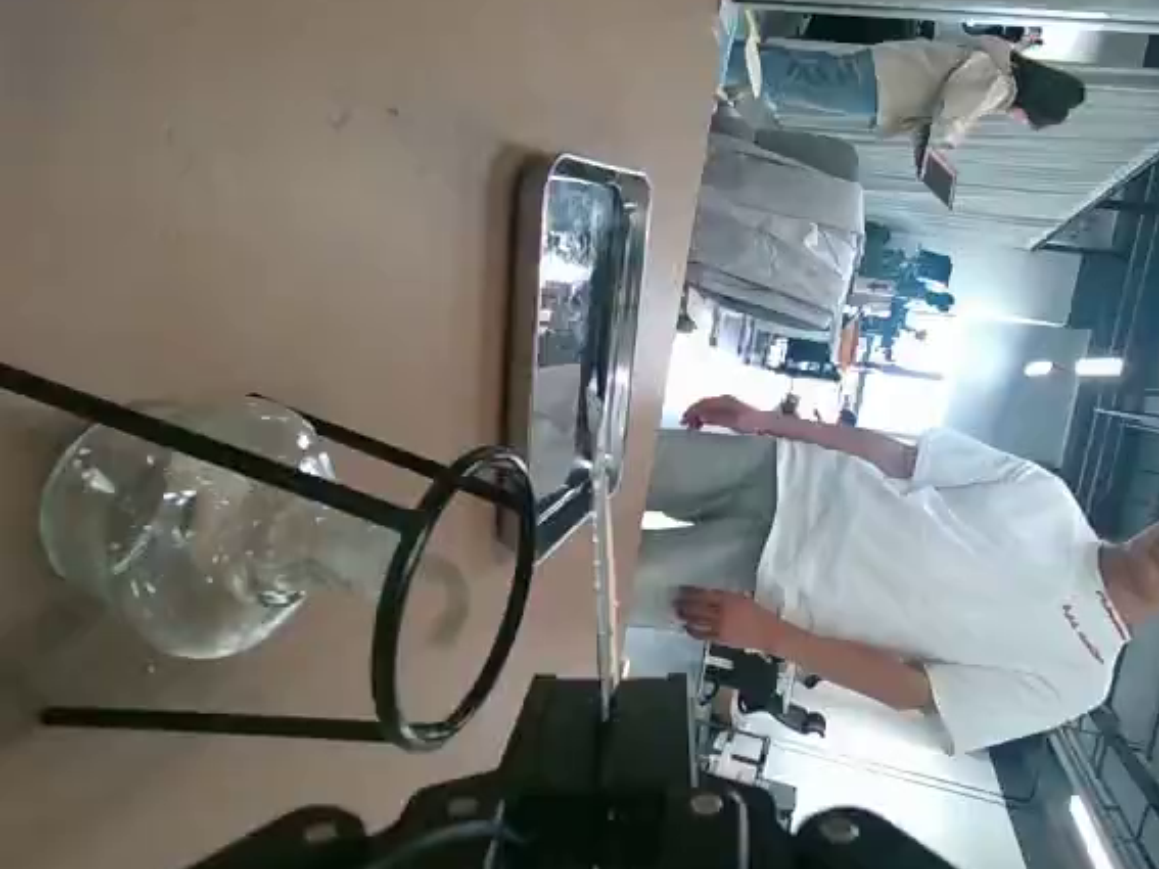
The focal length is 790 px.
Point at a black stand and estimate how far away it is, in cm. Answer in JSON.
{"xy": [29, 387], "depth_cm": 18.8}
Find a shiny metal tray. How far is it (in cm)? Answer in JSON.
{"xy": [583, 209], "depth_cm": 55.8}
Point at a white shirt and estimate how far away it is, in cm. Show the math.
Location: (961, 567)
Endpoints: (782, 442), (1107, 693)
Size in pixels = √((1107 − 782)² + (693 − 442)²) = 411 px
Physical size ≈ 60.6 cm
Distance = focal length × physical size ÷ size in pixels = 790 × 60.6 ÷ 411 = 116.5 cm
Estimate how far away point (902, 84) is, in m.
2.901
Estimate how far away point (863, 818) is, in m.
0.099
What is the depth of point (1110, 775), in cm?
485.9
